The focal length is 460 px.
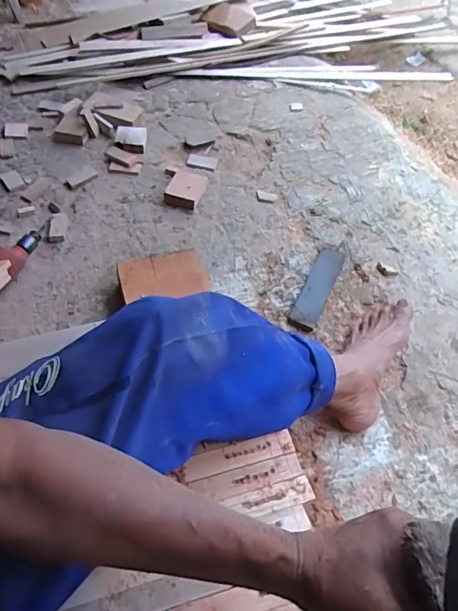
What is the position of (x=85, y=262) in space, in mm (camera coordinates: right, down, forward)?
(-290, -87, 888)

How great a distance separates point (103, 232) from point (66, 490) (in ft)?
2.29

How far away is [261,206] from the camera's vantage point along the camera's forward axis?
1.03 m

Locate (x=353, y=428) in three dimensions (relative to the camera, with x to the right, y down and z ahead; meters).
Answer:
(0.187, 0.186, 0.734)

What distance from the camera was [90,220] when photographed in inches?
37.21

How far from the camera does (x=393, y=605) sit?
0.977ft

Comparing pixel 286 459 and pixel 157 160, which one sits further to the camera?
pixel 157 160

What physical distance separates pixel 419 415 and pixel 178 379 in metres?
0.49

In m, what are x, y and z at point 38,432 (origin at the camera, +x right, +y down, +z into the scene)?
(-0.138, 0.091, 0.323)

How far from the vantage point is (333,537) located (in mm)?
334

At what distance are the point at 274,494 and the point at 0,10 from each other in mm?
1566

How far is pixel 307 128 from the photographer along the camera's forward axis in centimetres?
117.8

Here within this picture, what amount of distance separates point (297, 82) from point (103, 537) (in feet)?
4.28

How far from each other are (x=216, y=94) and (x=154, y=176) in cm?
36.7

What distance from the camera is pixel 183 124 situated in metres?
1.18

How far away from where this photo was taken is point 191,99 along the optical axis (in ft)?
4.04

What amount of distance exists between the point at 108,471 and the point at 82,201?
0.78 m

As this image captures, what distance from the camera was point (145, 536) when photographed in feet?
1.04

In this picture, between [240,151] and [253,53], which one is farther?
[253,53]

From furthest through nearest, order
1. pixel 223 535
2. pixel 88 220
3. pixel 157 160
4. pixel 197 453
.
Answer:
pixel 157 160
pixel 88 220
pixel 197 453
pixel 223 535

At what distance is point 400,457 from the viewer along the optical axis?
74.2 centimetres

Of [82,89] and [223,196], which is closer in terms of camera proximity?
[223,196]

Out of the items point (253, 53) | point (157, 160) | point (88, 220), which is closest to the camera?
point (88, 220)
